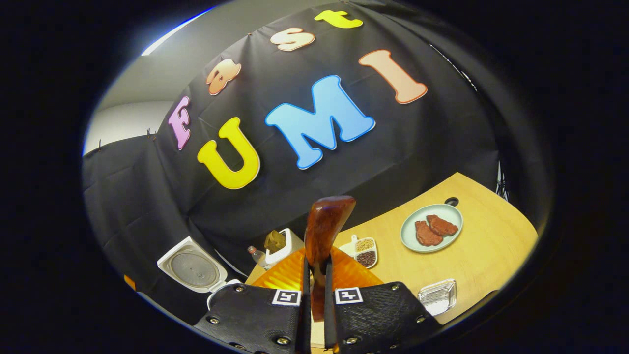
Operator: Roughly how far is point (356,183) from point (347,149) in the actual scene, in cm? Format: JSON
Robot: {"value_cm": 15.2}
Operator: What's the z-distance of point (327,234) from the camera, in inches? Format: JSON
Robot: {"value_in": 3.6}
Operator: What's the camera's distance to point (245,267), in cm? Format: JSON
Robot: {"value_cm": 84.1}
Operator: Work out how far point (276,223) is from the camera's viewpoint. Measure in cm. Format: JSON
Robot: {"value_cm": 71.0}
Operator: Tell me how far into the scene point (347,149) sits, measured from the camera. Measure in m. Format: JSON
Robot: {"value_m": 0.560}
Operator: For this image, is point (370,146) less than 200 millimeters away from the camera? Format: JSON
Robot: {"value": false}
